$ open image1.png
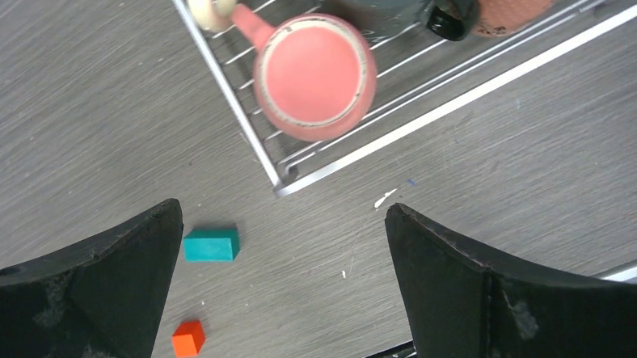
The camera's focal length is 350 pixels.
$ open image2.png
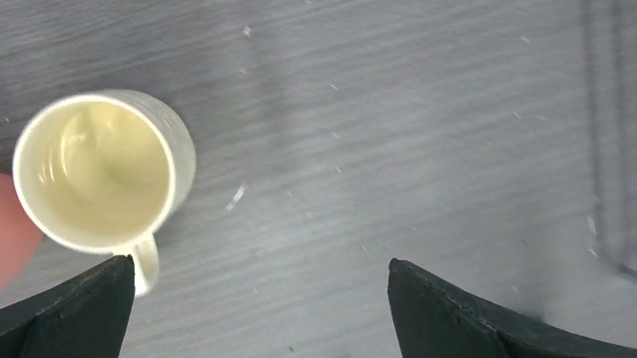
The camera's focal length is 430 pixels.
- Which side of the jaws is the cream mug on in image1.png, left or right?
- Left.
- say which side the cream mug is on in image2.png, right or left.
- Left.
